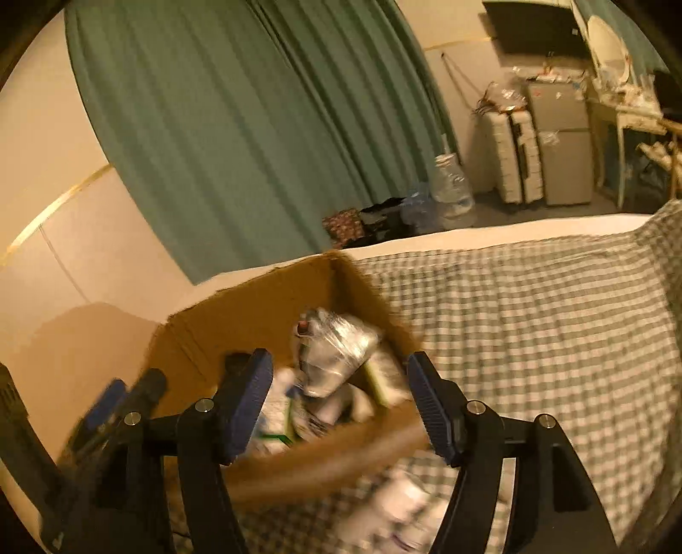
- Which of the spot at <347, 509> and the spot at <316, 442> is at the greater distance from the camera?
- The spot at <347, 509>.
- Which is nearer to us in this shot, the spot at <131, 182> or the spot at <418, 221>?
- The spot at <131, 182>.
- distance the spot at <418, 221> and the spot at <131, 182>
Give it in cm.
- 150.8 cm.
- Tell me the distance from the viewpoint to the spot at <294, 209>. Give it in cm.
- 137.3 cm.
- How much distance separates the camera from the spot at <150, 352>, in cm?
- 23.4 cm.
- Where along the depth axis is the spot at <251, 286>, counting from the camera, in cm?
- 31.6 cm.
